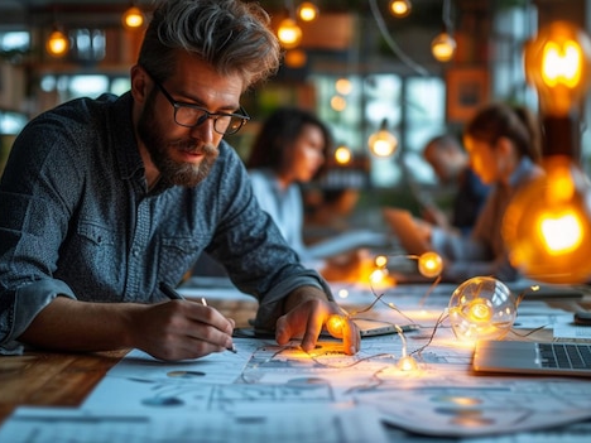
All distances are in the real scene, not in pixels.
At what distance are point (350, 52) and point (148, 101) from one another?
21.9 ft

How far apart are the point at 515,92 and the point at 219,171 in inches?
250

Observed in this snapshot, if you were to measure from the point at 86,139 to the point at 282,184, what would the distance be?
300 cm

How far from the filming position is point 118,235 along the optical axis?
2.37 metres

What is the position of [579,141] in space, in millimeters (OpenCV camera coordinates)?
(561, -157, 1933)

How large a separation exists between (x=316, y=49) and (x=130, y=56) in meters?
1.60

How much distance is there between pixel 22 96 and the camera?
7.84 m

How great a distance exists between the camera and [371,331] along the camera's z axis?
2.24 meters

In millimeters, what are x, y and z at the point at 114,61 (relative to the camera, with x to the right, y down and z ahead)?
(-1565, -1385, 8373)

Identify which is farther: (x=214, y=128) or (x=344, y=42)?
(x=344, y=42)

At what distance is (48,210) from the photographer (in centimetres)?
207

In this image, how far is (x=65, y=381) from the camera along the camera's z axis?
5.44 feet

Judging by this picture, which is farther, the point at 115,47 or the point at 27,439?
the point at 115,47

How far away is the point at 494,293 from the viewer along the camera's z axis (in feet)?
7.02

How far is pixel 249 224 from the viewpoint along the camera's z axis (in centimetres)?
270

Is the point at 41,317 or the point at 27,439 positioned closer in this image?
the point at 27,439

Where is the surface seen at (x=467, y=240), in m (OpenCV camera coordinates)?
(0.84, 0.09, 4.78)

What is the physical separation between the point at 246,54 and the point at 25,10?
754 cm

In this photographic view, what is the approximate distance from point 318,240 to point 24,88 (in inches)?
113

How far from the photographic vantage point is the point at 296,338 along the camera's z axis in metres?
2.17

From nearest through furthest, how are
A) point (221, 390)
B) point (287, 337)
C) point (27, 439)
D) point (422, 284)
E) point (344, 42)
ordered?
point (27, 439)
point (221, 390)
point (287, 337)
point (422, 284)
point (344, 42)

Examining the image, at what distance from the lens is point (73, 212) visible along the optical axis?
2.25 metres

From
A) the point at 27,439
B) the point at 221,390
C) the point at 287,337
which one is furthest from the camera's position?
the point at 287,337
